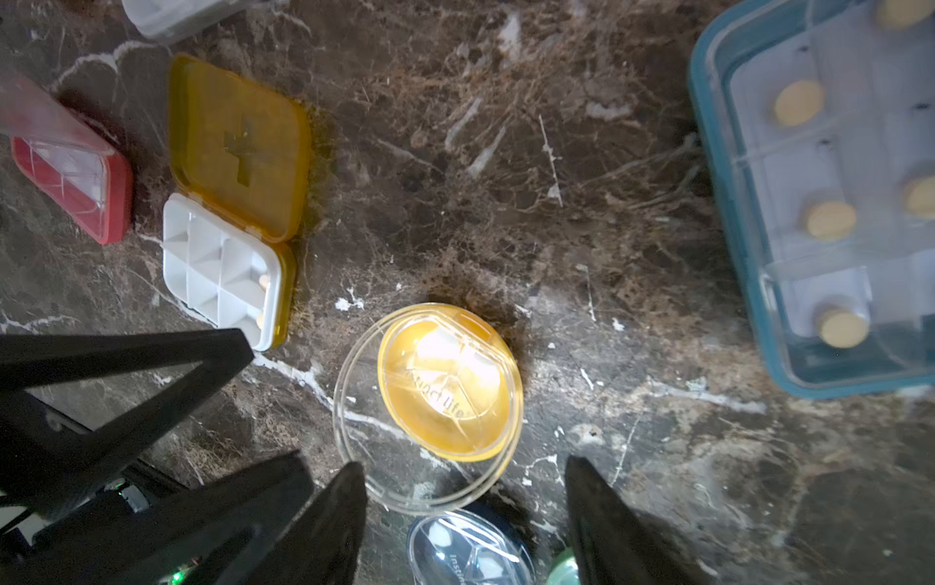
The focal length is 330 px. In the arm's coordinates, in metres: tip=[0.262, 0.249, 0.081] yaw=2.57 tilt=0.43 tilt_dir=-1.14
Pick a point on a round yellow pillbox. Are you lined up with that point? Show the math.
Round yellow pillbox: pixel (445, 384)
Where the gripper would land: (515, 379)
Gap right in the picture ≈ -0.037 m
Gap up in the picture ≈ -0.012 m
Picture right, in the arm's axes = (cos(yaw), sin(yaw)) = (cos(2.57), sin(2.57)) = (-0.841, 0.541)
Picture up, in the arm's axes = (-sin(yaw), cos(yaw)) = (-0.541, -0.841)
Move = gap right * picture right + gap up * picture up = -0.037 * (-0.841, 0.541) + (-0.012) * (-0.541, -0.841) = (0.038, -0.010) m
Target = tip + move = (0.262, 0.249) + (0.038, -0.010) = (0.300, 0.239) m
Length of the move = sqrt(0.038^2 + (-0.010)^2) = 0.039 m
Lined up (within 0.02 m)? 0.039 >= 0.02, so no
